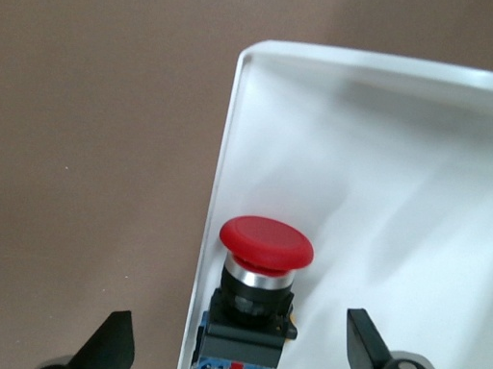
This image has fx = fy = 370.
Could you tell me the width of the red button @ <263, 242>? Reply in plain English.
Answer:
The red button @ <263, 242> measures 0.05m across.
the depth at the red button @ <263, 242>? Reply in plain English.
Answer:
The camera sees the red button @ <263, 242> at a depth of 0.19m.
